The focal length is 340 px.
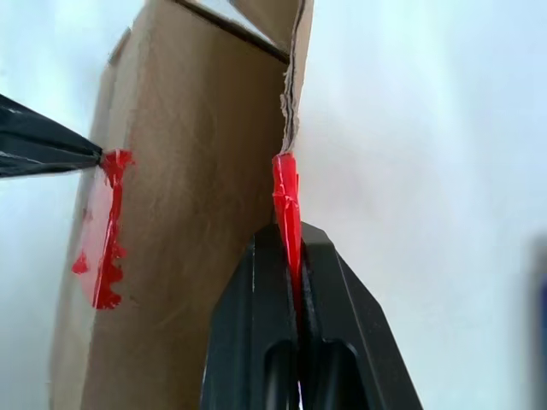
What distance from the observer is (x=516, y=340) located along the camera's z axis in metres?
0.15

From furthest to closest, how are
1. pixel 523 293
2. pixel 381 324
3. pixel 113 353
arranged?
pixel 523 293 > pixel 113 353 > pixel 381 324

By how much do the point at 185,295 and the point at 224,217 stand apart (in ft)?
0.08

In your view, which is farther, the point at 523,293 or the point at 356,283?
the point at 523,293

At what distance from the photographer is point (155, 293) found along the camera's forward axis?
0.09 m

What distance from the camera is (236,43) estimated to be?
0.12 m

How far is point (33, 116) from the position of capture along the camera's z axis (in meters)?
0.12

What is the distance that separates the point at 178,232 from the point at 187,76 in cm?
5.0

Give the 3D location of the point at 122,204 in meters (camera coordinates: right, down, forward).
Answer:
(-0.041, 0.000, 0.094)

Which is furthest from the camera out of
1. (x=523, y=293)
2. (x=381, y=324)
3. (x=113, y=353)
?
(x=523, y=293)

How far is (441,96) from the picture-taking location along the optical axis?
0.556ft

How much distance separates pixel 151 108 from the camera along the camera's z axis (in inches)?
3.94

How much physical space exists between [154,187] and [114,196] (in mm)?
11

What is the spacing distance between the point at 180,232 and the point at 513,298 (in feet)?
0.48

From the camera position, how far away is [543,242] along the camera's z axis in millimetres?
148

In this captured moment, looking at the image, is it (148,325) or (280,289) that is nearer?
(280,289)

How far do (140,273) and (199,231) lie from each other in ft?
0.07

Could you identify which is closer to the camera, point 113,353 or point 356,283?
point 356,283

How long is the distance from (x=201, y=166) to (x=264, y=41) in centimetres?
5.3

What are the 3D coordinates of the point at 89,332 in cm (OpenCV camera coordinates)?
(-4.8, 3.4, 8.8)

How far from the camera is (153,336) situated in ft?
0.29

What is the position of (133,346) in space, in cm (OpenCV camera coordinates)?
(-3.6, 3.8, 8.8)

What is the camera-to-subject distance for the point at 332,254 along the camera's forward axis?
70mm
